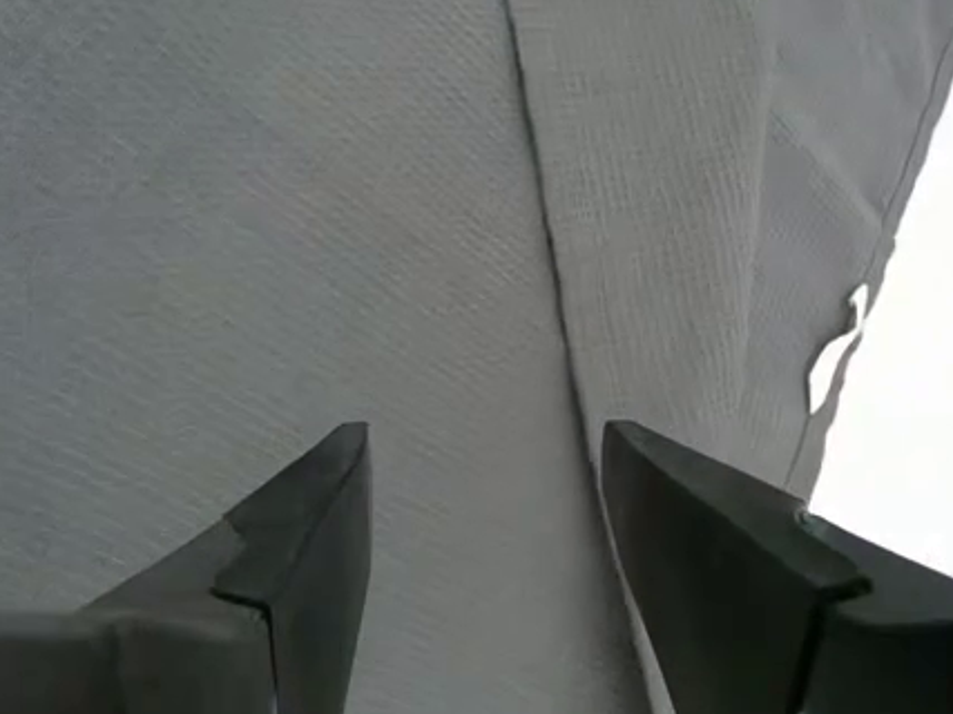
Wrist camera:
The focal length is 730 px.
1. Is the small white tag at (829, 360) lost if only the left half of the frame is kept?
yes
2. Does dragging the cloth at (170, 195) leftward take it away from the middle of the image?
yes
